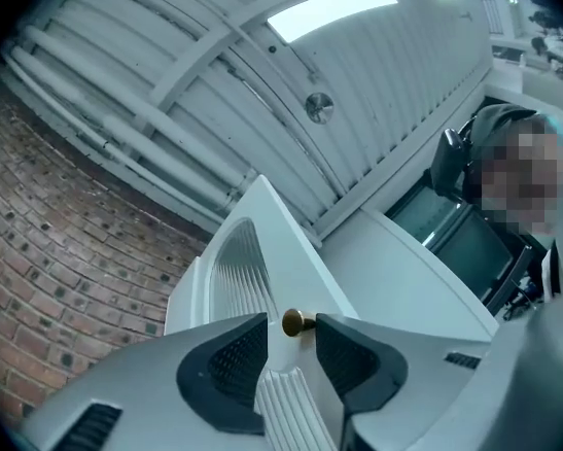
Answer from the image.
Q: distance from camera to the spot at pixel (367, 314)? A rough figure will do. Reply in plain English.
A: The distance between the lens and the spot at pixel (367, 314) is 3 feet.
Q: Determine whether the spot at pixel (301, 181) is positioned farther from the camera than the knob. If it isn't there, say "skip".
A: yes
